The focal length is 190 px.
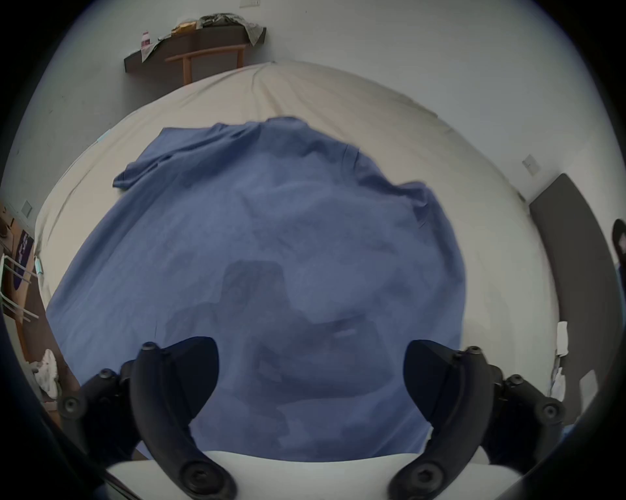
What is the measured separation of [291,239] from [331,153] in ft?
0.46

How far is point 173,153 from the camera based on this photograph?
17.8cm

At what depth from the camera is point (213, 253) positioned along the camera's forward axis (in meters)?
0.15

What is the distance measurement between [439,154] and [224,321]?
1.967ft

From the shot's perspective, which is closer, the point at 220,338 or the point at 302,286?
the point at 220,338

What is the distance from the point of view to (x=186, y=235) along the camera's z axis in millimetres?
151

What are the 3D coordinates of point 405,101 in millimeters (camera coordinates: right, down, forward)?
(492, -801, 693)

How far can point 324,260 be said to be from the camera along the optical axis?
16.9 centimetres

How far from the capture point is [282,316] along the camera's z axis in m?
0.14

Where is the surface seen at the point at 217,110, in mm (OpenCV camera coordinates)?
(-189, -279, 267)

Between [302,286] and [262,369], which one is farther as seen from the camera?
[302,286]

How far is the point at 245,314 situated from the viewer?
135 mm

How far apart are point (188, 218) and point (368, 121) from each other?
1.448ft

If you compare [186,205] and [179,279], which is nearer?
[179,279]

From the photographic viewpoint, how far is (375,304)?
0.518 ft

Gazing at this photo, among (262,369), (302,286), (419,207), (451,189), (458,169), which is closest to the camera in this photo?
(262,369)

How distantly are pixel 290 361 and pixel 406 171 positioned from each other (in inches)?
13.31

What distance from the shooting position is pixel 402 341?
148mm

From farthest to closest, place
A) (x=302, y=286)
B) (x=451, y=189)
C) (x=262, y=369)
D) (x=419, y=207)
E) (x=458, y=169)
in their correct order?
(x=458, y=169) → (x=451, y=189) → (x=419, y=207) → (x=302, y=286) → (x=262, y=369)

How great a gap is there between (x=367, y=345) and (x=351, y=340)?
0.050 ft

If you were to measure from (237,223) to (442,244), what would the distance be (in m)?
0.25

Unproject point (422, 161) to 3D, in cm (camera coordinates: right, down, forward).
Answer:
(24.2, -19.7, 33.4)

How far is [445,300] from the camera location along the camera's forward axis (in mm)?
174
